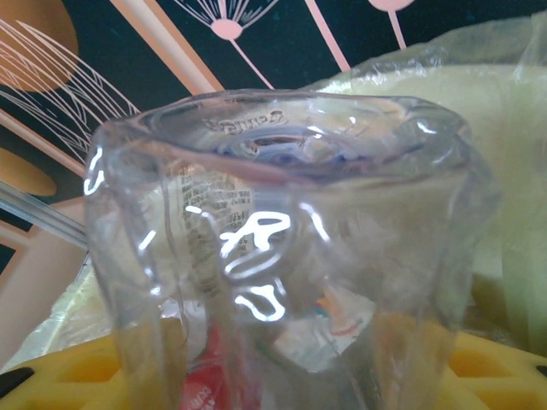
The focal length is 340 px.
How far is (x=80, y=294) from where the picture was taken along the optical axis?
0.555 feet

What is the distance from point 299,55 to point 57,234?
2.495ft

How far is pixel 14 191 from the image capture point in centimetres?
72.3

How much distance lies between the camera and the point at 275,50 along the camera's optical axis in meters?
0.332

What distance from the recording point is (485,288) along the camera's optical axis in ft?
0.750

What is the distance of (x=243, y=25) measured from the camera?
31.5cm

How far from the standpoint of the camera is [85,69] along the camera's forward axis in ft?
1.307

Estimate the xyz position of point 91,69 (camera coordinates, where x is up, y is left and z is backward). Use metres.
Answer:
(0.165, 0.216, -0.397)

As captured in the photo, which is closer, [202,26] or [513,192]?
[513,192]

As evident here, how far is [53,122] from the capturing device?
49.9cm

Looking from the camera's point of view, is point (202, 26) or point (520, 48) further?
point (202, 26)

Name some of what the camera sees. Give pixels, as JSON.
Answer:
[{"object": "clear plastic bottle", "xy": [282, 256]}]

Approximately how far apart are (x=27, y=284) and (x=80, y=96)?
0.532m

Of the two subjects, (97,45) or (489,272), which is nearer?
(489,272)

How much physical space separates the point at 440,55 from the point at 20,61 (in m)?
0.480

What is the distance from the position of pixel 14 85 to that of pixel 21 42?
0.091 metres

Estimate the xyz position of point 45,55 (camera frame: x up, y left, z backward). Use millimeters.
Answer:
(180, 266, -390)

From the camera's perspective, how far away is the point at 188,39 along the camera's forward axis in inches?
13.35
